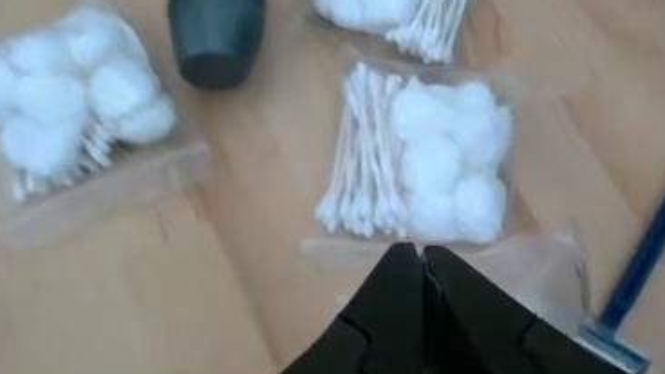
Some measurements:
[request] What's the camera depth reading for the spot at pixel (275, 9), in inches? Format: JSON
[reply] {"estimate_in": 12.2}
[request] What's the distance between the spot at pixel (387, 232) and the spot at pixel (214, 356), in inches? Format: JSON
[reply] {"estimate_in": 3.6}
[request] The spot at pixel (550, 336) and the spot at pixel (624, 358): which one is nearer to the camera? Format: JSON
[reply] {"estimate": "spot at pixel (550, 336)"}
[request] Give me the depth of the spot at pixel (358, 262). I need it in inches. Format: JSON
[reply] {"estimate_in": 10.5}
[request] So how far away from us is the spot at pixel (214, 356) in this picture, in inches? Format: JSON
[reply] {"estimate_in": 10.1}
[request] What's the length of the vector from the spot at pixel (624, 358) to the spot at pixel (550, 336), in inches? Format: JSON
[reply] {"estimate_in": 8.2}
